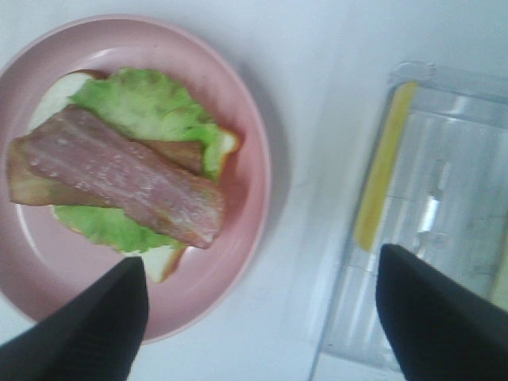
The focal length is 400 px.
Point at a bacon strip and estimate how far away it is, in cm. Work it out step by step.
Pixel: (73, 150)
Edge pixels: (35, 130), (221, 218)
Span in the image = sqrt((221 - 35)**2 + (218 - 130)**2) = 206 px
Actual span ~ 13.1 cm
Distance = focal length * actual span / span in the image = 400 * 13.1 / 206 = 25.4 cm
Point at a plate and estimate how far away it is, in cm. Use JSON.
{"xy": [50, 262], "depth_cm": 28.6}
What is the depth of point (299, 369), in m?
0.280
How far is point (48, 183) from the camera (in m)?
0.251
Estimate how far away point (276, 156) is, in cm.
27.1
